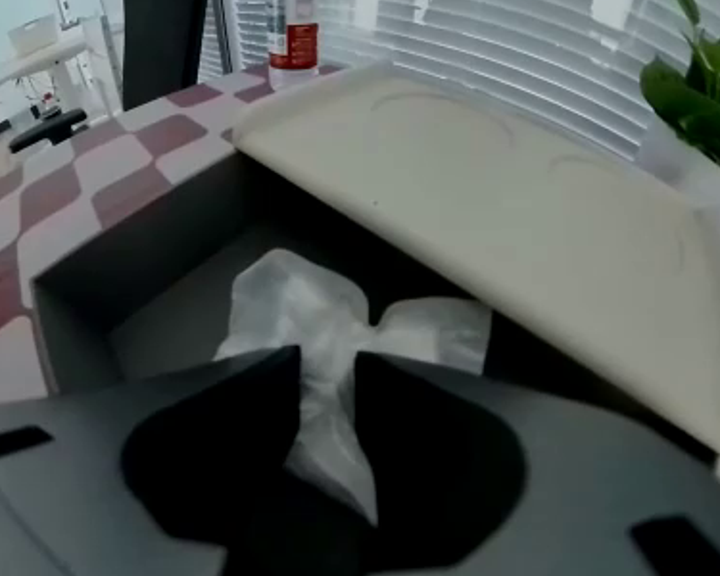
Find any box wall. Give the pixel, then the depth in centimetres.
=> column 118, row 242, 10.5 cm
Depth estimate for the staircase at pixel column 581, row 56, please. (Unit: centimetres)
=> I don't see a staircase.
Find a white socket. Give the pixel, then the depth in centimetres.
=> The camera can't see the white socket from here.
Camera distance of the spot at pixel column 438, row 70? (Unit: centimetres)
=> 33.3 cm.
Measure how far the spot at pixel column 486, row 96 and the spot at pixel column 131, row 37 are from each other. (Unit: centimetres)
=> 79.8 cm.
